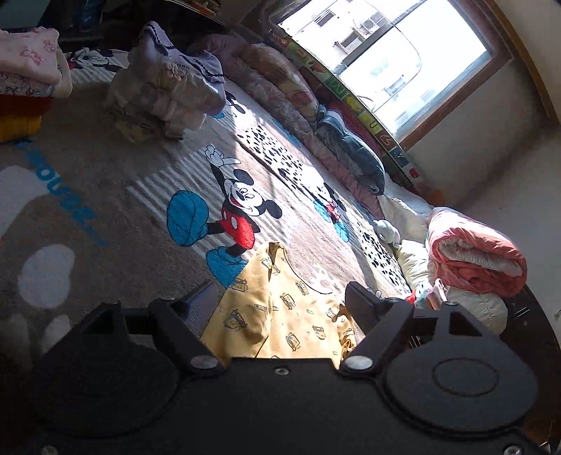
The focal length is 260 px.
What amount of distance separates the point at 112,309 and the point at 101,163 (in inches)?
13.78

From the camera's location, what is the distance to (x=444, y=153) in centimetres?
171.0

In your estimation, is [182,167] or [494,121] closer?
[182,167]

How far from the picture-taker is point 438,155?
5.677 ft

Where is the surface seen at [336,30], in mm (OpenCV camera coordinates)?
(390, -1404, 1459)

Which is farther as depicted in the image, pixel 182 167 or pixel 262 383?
pixel 182 167

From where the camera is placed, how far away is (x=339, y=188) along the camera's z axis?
1.295 m

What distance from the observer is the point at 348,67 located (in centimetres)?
162.2

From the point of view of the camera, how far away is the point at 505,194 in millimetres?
1493

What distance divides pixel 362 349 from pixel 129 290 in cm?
28.1

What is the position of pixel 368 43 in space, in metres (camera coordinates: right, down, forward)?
(0.632, -1.334, 1.488)

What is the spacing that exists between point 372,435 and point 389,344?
3.3 cm

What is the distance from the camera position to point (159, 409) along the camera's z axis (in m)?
0.041

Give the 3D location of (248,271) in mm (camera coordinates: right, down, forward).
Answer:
(-55, 75, 422)

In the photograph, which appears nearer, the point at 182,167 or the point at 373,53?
the point at 182,167

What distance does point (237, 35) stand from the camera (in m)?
1.404

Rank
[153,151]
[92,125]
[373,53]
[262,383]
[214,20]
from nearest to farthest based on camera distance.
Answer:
[262,383] → [92,125] → [153,151] → [214,20] → [373,53]

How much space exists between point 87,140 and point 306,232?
552mm

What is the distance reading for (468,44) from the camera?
1.286 m

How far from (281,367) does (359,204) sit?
144.1cm

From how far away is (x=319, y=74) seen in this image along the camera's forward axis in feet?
5.093

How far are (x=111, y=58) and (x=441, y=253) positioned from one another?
4.817ft

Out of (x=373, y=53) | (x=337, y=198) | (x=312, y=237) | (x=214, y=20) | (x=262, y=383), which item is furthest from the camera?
(x=373, y=53)
